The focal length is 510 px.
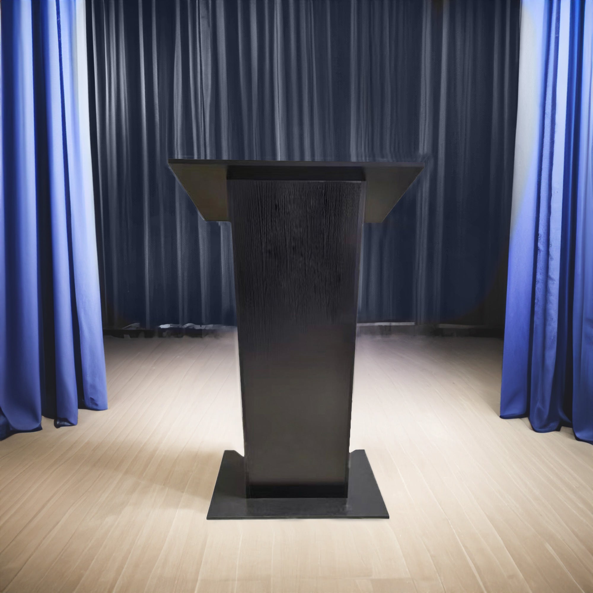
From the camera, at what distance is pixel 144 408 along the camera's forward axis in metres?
2.19

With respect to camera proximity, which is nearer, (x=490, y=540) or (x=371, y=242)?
(x=490, y=540)

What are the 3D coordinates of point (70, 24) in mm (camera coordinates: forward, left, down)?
(2004, 879, -1060)

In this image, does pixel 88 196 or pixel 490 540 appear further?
pixel 88 196

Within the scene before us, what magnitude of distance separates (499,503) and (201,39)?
320 centimetres

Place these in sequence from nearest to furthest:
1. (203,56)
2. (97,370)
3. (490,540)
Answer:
(490,540)
(97,370)
(203,56)

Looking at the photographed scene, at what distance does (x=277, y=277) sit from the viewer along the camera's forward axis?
1.21 metres

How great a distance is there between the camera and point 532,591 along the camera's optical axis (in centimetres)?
109

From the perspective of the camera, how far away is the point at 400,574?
44.9 inches

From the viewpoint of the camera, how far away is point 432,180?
3516mm

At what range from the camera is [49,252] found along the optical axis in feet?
6.50

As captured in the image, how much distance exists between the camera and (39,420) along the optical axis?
76.1 inches

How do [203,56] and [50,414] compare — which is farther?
[203,56]

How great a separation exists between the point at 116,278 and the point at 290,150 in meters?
1.49

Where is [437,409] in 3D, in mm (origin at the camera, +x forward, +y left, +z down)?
(2174, -596, 479)

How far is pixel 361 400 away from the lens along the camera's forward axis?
228 cm

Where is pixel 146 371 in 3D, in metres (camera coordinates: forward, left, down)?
(2.75, 0.80, 0.40)

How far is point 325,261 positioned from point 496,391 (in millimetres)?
1587

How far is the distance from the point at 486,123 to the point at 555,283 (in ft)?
6.41

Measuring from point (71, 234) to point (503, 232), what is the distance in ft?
9.03

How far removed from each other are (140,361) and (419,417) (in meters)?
1.64

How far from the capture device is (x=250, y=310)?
1.23m

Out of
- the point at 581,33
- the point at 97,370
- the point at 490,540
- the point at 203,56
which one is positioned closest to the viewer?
the point at 490,540
